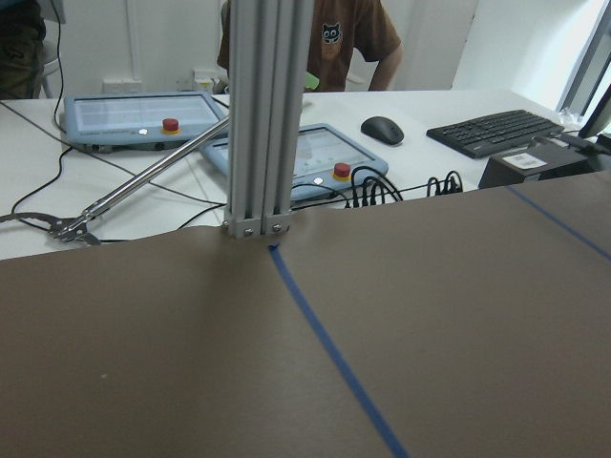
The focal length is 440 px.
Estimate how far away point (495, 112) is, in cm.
125.6
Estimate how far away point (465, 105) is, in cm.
127.2
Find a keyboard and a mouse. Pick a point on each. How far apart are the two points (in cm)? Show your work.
Keyboard: at (480, 137), depth: about 103.6 cm
Mouse: at (380, 128), depth: about 97.9 cm
Gap across the image: about 24.4 cm
Depth gap = 103.6 - 97.9 = 5.7 cm
Total distance = sqrt(gap across the image^2 + depth gap^2) = sqrt(24.4^2 + 5.7^2) = 25.1 cm
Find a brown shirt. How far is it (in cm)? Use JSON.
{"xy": [345, 24], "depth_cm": 137.1}
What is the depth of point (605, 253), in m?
0.546
